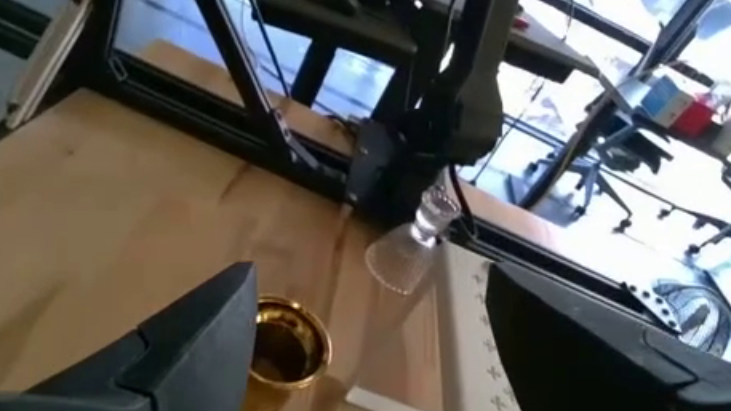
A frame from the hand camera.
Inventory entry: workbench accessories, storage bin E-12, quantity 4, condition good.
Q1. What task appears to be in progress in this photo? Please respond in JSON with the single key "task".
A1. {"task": "A gripper appears to be positioned over a wooden table, possibly to pick up or move one of the objects on it."}

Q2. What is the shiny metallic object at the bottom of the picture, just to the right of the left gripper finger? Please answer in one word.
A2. Cup

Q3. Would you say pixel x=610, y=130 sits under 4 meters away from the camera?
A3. yes

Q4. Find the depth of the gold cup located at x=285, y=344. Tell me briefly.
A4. 0.16 meters from the camera.

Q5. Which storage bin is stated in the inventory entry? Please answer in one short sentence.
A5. The stated storage bin is E-12.

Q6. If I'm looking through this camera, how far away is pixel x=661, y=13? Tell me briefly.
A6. Close to 3.34 meters.

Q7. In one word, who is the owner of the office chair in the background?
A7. Unknown

